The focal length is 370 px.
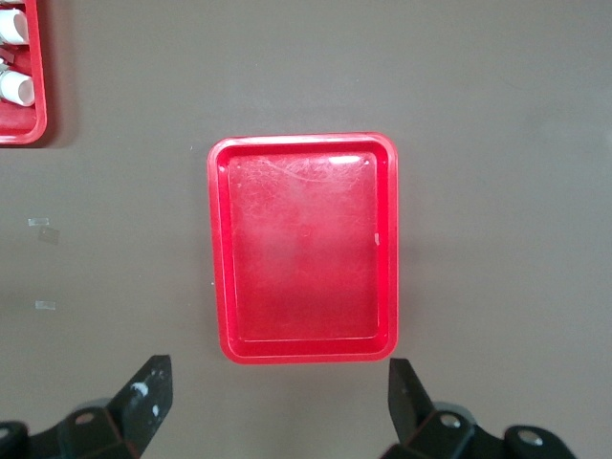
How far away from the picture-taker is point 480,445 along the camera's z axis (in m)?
0.10

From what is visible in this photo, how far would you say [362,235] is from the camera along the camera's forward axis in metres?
0.56

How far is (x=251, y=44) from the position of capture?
522mm

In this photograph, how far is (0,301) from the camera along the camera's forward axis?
1.891 feet

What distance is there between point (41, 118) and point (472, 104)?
61.4 cm

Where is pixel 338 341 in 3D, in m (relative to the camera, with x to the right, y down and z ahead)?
(0.048, 0.173, 0.577)

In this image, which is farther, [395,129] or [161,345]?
[161,345]

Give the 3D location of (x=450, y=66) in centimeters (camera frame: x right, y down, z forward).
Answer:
(20.3, -23.4, 52.3)

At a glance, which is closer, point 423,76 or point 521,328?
point 423,76

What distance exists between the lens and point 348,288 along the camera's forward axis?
0.57m

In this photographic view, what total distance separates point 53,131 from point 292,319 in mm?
454

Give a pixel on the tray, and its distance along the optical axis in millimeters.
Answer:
(304,250), 561 millimeters

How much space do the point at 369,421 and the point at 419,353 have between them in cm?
14.0

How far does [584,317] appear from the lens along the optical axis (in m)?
0.57

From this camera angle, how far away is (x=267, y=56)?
524 millimetres

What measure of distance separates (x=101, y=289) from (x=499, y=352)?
2.072ft

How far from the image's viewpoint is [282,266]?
56.5cm
